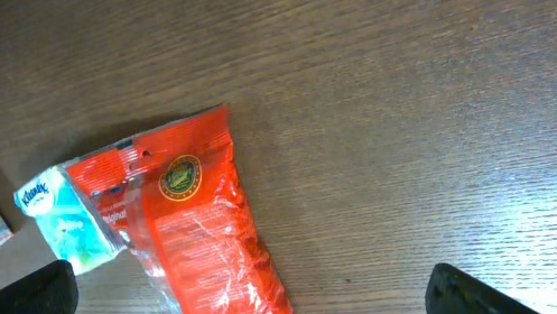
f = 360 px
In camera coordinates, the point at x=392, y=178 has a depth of 21.1 centimeters.
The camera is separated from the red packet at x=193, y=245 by 20.8 centimeters.
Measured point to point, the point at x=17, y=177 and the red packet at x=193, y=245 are 17.3 centimeters apart.
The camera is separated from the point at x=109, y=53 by 22.4 centimeters.
